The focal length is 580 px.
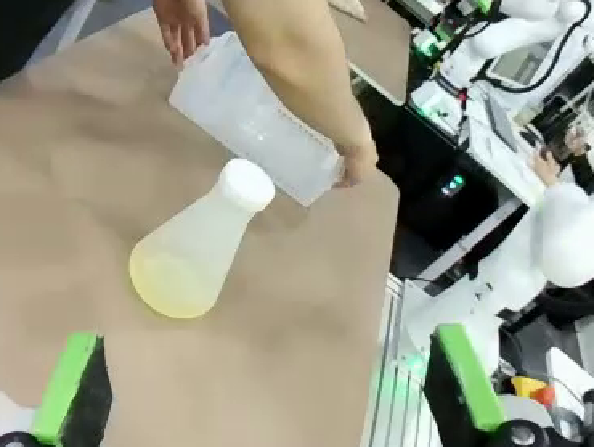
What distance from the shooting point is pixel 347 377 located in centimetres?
68.8

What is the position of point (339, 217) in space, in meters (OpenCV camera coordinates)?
(0.068, -0.008, 0.922)

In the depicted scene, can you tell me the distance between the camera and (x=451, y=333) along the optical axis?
14.8 cm

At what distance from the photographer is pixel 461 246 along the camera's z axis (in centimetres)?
225.5

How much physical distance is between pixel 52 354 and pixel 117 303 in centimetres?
9.8

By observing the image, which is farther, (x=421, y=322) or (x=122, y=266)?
(x=421, y=322)

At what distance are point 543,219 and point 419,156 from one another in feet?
4.167

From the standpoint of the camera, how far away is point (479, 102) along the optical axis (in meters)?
2.459

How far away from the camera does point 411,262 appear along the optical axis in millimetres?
2834

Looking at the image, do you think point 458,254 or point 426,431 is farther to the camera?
point 458,254

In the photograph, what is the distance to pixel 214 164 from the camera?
81.4 cm

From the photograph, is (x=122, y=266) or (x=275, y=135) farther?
(x=275, y=135)

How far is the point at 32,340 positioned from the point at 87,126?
1.062 feet

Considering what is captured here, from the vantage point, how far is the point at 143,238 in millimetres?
588

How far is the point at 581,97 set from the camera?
4.659m

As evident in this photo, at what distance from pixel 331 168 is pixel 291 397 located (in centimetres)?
35.5

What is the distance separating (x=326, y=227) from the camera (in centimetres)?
87.8

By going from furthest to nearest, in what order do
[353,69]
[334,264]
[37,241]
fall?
[353,69]
[334,264]
[37,241]

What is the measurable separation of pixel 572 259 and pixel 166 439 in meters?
0.643

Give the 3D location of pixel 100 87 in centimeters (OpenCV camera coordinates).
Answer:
(-27.4, -18.7, 76.4)

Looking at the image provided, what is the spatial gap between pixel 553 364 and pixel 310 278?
787 mm

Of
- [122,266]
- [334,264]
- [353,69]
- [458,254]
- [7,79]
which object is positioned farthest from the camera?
[458,254]

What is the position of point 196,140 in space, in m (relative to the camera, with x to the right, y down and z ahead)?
(-0.144, -0.118, 0.821)
